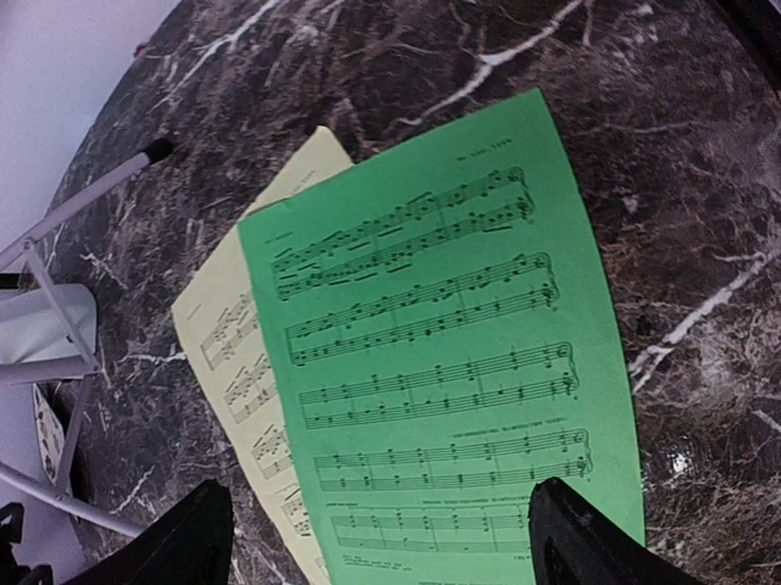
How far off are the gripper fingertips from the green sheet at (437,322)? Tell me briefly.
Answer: approx 12.7 centimetres
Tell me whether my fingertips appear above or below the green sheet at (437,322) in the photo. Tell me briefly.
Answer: The fingertips appear below the green sheet at (437,322) in the photo.
